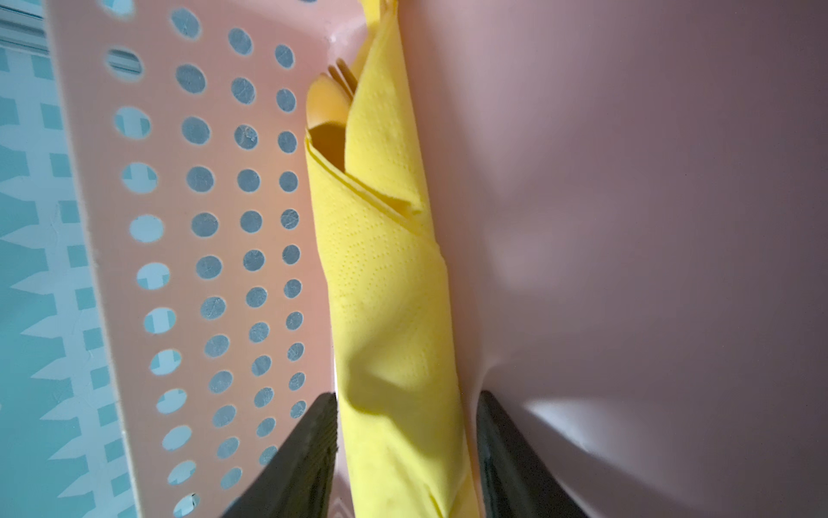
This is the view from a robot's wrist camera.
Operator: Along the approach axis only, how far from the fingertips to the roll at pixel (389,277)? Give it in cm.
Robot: 1.1
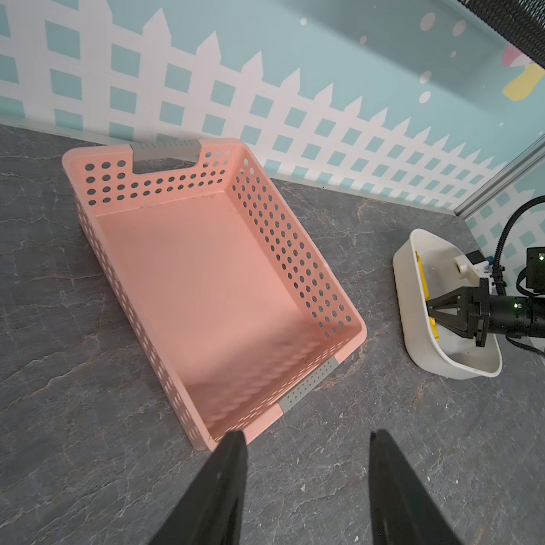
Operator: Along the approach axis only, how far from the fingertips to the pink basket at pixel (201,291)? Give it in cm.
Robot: 26.8
